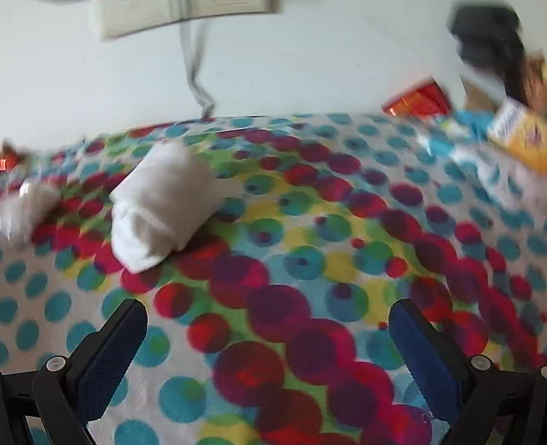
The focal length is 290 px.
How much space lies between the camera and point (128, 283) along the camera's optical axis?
6.37 inches

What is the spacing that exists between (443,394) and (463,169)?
226 mm

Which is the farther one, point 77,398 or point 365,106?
point 365,106

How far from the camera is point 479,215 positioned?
0.18m

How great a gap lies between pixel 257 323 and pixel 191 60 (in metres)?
0.25

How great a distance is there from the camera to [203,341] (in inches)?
5.39

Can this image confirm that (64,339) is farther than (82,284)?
No

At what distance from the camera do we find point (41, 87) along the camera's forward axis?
0.23 m

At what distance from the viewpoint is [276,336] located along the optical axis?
0.14 meters

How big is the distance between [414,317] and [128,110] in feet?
1.08

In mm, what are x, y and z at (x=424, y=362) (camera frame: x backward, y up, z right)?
(-77, -46, 50)

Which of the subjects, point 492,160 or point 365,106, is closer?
point 492,160

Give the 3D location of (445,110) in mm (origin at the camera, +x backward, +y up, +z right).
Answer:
(-295, 138, 216)

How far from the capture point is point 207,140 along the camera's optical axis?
27.0 cm

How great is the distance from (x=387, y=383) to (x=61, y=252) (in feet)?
0.77

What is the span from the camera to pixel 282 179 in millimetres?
224

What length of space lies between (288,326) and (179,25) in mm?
275

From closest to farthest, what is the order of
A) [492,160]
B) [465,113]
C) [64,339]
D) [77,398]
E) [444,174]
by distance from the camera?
[77,398]
[64,339]
[492,160]
[444,174]
[465,113]

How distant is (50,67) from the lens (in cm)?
22.0

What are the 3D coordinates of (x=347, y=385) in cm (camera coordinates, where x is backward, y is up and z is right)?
(-11.8, -7.6, 3.5)

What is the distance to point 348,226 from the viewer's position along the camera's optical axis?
0.19 metres

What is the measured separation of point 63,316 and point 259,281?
0.13 meters

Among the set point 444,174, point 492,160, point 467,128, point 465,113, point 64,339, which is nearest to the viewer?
point 64,339
